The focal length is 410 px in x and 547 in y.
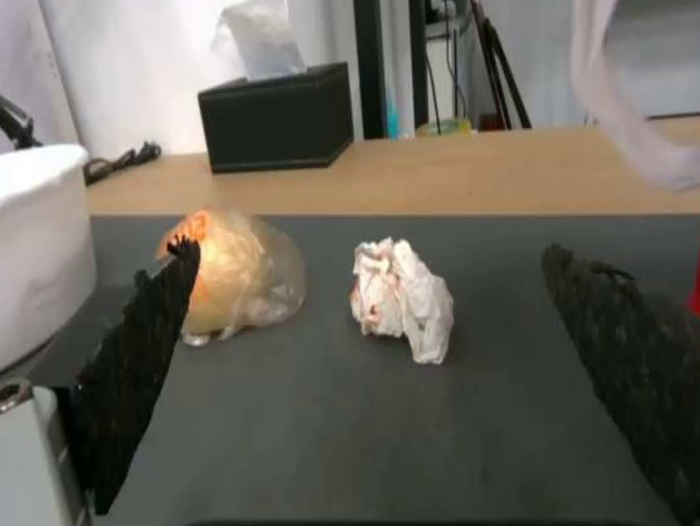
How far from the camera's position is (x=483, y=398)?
208 mm

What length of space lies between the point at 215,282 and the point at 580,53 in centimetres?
22.3

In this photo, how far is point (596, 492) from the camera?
6.48 inches

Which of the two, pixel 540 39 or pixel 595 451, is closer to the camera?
pixel 595 451

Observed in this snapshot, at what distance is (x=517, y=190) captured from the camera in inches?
16.23

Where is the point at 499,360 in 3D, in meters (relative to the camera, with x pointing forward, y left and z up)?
(0.228, -0.082, -0.040)

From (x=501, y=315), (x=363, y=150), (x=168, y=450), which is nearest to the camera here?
(x=168, y=450)

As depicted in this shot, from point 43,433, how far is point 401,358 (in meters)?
0.195

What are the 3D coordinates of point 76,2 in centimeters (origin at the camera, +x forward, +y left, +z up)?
(76.3, 53.5, 38.3)

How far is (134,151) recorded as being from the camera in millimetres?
764

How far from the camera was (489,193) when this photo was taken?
0.415m

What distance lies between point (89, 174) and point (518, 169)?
71.0 cm

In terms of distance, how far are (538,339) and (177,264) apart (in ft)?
0.664

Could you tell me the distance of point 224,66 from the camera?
28.04 inches

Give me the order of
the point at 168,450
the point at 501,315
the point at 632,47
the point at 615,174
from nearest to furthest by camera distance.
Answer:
the point at 168,450, the point at 501,315, the point at 615,174, the point at 632,47

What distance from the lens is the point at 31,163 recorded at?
39.7 cm

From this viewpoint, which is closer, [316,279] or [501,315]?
[501,315]

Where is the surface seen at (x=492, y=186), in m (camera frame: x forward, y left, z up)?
(0.430, -0.149, 0.060)

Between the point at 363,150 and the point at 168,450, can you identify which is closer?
the point at 168,450

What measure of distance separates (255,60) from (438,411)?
50.8 cm

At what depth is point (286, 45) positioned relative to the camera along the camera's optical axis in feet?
1.870

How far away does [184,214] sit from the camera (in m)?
0.498

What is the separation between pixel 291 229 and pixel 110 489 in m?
0.336
